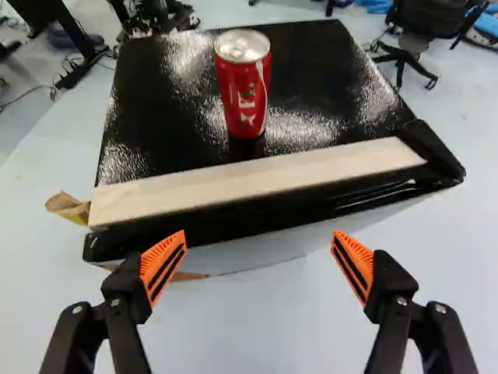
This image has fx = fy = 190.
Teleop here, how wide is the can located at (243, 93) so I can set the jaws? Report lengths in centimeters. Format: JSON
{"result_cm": 5.6}
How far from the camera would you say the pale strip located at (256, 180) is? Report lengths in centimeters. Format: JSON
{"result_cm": 23.4}
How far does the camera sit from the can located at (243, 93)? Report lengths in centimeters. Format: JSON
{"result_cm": 20.3}
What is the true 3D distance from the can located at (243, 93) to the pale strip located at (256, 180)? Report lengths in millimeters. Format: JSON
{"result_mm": 98}
